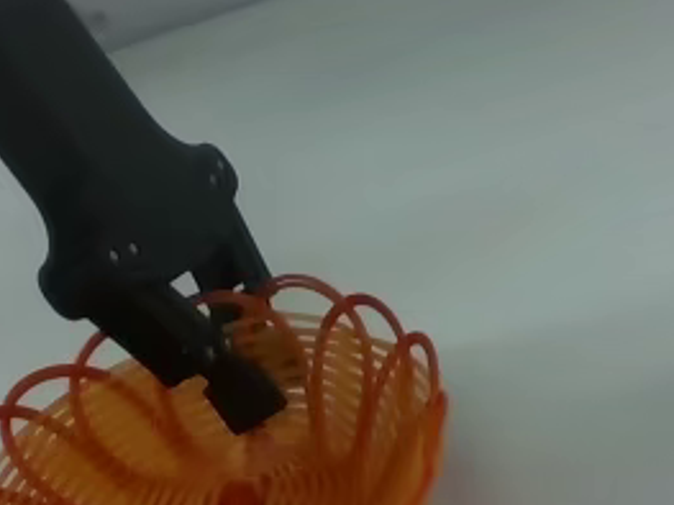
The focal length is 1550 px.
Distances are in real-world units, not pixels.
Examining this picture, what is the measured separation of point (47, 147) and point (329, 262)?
0.719ft

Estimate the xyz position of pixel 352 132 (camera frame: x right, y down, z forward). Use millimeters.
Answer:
(7, -56, 717)

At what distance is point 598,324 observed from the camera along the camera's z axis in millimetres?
530

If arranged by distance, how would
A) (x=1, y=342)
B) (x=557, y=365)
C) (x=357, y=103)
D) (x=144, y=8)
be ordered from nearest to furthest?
(x=557, y=365), (x=1, y=342), (x=357, y=103), (x=144, y=8)

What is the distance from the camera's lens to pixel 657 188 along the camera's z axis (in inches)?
23.97

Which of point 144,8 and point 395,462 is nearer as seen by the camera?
point 395,462

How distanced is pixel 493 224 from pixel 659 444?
165 millimetres

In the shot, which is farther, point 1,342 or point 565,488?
point 1,342

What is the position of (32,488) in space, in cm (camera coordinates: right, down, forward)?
(-9.0, 7.0, 45.8)

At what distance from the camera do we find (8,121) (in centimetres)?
40.2

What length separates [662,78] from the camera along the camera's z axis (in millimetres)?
700

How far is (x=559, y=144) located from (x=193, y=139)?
18.6 centimetres

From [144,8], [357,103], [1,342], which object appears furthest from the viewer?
[144,8]

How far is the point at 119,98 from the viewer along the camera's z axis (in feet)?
1.359

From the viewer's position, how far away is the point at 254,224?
65.2 centimetres

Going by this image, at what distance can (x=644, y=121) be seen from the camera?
26.21 inches

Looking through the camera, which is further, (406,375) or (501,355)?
(501,355)

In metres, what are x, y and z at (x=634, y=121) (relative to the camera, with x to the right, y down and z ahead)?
(0.128, -0.056, 0.667)

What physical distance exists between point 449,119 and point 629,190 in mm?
123

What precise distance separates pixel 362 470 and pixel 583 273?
147mm

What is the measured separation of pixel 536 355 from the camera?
1.711 feet

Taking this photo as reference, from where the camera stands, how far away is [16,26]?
1.310ft

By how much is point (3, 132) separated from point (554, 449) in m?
0.191
